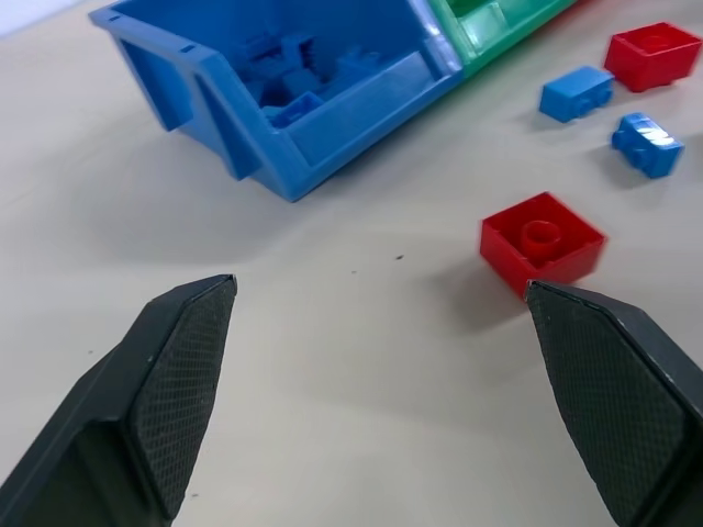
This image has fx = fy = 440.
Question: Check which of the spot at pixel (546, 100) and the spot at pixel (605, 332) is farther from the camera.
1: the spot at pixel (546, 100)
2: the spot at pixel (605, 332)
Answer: 1

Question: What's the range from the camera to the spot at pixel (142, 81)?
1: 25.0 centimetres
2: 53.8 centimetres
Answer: 1

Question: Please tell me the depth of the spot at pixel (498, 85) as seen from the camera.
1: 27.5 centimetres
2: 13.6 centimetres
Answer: 1

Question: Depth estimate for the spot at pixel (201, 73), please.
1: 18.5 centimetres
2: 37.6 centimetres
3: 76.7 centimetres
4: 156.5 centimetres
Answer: 1

